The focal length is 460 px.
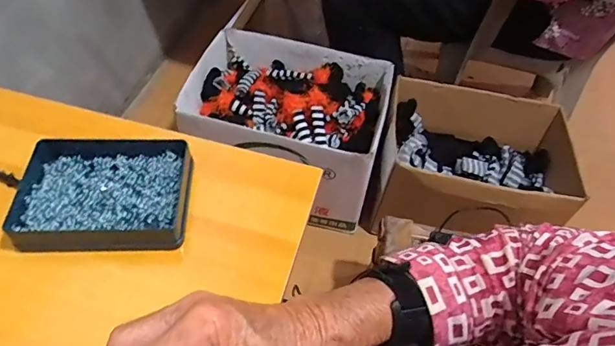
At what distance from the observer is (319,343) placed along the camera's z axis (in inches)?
11.49

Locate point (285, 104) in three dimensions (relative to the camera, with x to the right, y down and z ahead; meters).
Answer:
(-0.043, -0.133, 0.888)

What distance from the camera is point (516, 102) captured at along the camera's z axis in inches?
38.31

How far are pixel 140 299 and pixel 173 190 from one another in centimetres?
10.6

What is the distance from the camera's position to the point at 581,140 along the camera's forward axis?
1314mm

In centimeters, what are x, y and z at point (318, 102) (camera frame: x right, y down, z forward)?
(2.1, -13.9, 89.4)

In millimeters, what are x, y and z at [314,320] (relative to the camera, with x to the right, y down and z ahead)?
(5, 97, 299)

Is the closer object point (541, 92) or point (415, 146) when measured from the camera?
point (415, 146)

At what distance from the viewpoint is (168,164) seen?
0.46 meters

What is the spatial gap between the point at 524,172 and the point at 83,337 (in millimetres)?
898

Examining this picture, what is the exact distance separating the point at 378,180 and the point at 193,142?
0.54 meters

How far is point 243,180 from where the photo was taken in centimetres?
46.6

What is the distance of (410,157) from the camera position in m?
0.96

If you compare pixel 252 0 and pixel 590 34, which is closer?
pixel 590 34

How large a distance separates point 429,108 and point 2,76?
0.82 m

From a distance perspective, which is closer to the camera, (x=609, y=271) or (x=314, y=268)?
(x=609, y=271)

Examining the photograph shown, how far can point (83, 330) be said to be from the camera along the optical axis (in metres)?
0.37

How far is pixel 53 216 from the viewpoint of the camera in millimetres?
416

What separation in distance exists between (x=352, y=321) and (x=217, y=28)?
61.67 inches

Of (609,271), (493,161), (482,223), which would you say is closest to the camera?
(609,271)

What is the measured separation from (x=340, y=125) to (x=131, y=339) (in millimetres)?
703

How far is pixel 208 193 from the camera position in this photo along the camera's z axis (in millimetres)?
451

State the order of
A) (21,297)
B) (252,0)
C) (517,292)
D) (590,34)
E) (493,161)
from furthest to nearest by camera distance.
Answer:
1. (252,0)
2. (493,161)
3. (590,34)
4. (21,297)
5. (517,292)
